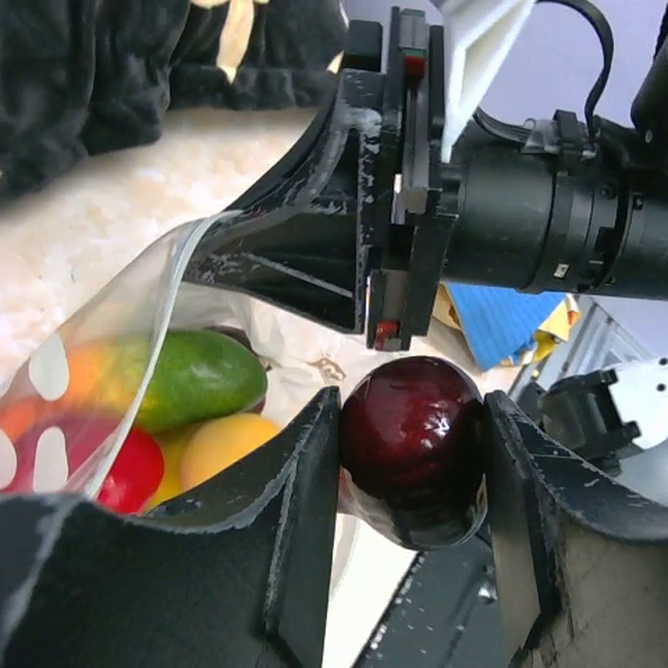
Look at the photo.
> From the camera, how far is the dark brown-red round toy fruit? (in inches) No need to be exact. Just the number.
5
> From the camera, how far is the zip-top bag? (in inches) No need to be exact. Just the number.
8
> Could you tell me how long the dark brown-red round toy fruit is in the real world? (in inches) No need to be exact. Just the number.
2
> Edge to edge, how wide is the dark brown-red round toy fruit? (in inches) No need to be exact. Just the number.
1
> If you measured straight from the zip-top bag @ [92, 355] to the dark brown-red round toy fruit @ [414, 466] with a ruler, what would you get? (in inches) No need to be exact. Just the number.
6
